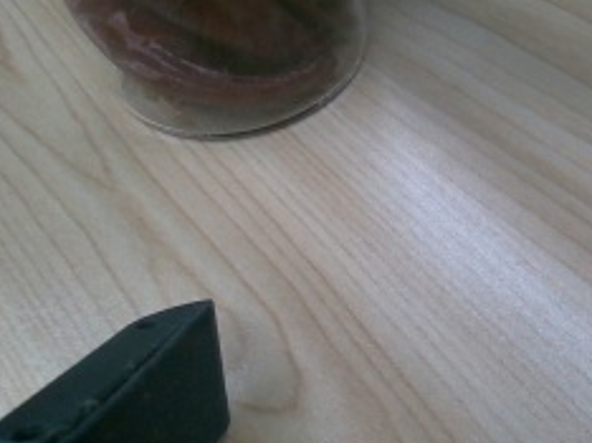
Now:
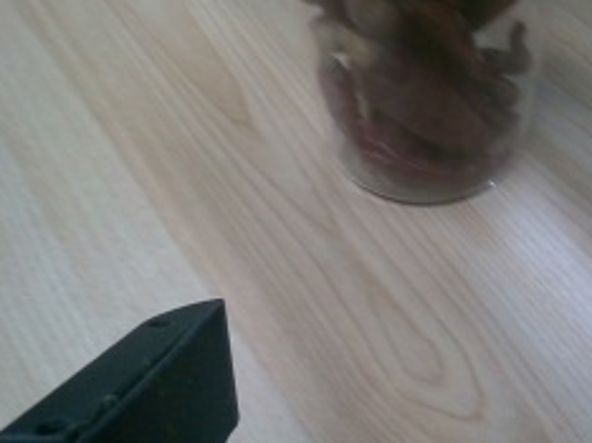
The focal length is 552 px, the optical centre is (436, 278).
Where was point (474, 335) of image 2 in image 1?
[291, 295]
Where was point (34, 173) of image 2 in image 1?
out of view
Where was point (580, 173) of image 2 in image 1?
[437, 82]
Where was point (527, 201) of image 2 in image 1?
[367, 121]
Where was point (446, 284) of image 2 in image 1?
[256, 234]
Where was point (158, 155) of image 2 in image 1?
out of view
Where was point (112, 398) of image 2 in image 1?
on the gripper
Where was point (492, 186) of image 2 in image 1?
[320, 106]
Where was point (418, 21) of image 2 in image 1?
out of view
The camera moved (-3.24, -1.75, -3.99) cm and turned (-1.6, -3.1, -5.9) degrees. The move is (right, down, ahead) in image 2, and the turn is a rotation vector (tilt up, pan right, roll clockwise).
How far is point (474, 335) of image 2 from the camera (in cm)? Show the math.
Same point in image 1: (291, 295)
Lens distortion: small
With the camera's turn undone = (291, 295) rotated by (1.6, 3.1, 5.9) degrees = (322, 266)
Shift in x = 322 - 474 = -152 px
Pixels from centre = 322 - 436 = -114 px
Depth = (focal length * move right - pixels from centre * move ahead) / shift = (552 * (-3.24) - (-114) * (-3.99)) / (-152) = (-1788.48 - 454.86) / (-152) = -2243.34 / (-152) = 14.8 cm
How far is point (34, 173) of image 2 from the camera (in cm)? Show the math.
Same point in image 1: out of view, so can't triangulate
Estimated depth ~ 17.2 cm
